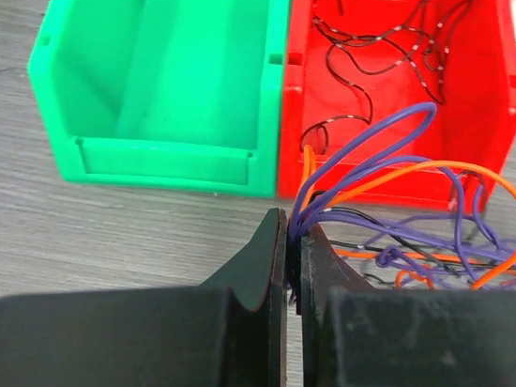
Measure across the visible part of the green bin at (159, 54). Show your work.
True span ≈ 12.0 cm
Edge pixels: (31, 56), (281, 76)
Apparent span = √((281 − 31)² + (76 − 56)²) = 251 px
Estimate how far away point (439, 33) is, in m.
0.291
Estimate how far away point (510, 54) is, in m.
0.208
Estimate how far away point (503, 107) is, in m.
0.205
